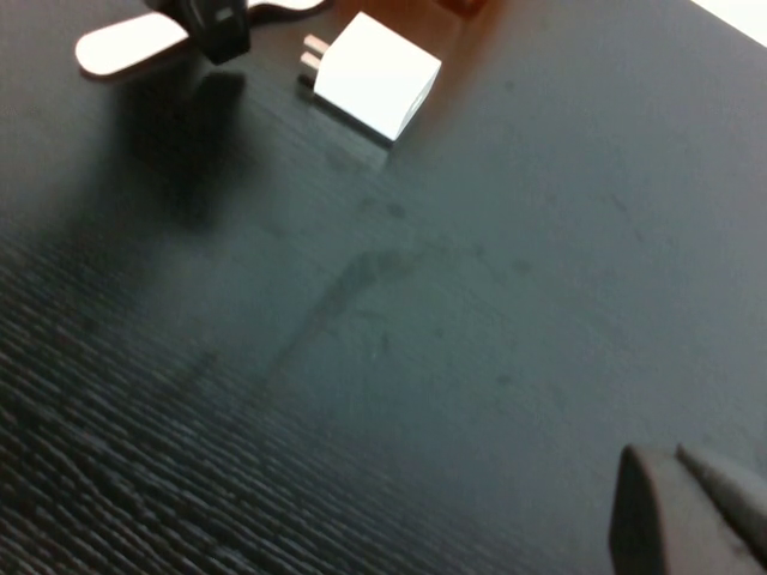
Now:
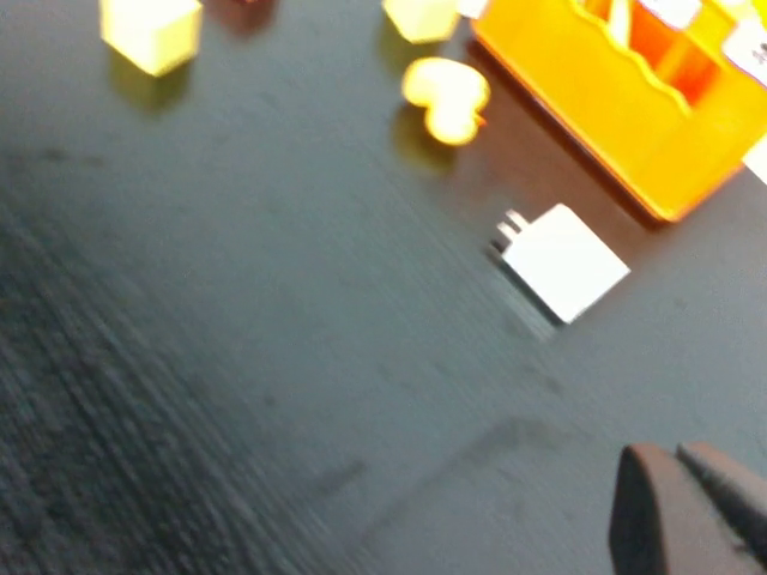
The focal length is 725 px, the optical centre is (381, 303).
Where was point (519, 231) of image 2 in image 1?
[321, 56]
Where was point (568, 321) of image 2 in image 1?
[394, 138]
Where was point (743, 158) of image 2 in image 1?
out of view
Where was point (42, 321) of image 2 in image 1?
out of view
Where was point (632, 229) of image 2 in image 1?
[445, 19]
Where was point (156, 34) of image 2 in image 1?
out of view
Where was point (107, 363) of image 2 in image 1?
out of view
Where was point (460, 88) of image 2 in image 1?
out of view
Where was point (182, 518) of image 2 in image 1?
[27, 471]
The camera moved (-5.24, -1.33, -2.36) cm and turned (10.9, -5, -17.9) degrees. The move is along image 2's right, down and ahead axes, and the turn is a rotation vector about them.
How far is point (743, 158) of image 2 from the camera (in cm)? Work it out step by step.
Match in image 1: out of view, so can't triangulate
Estimated depth ~ 47.2 cm
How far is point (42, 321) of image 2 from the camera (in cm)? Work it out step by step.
Match in image 1: out of view, so can't triangulate
Estimated depth ~ 33.5 cm
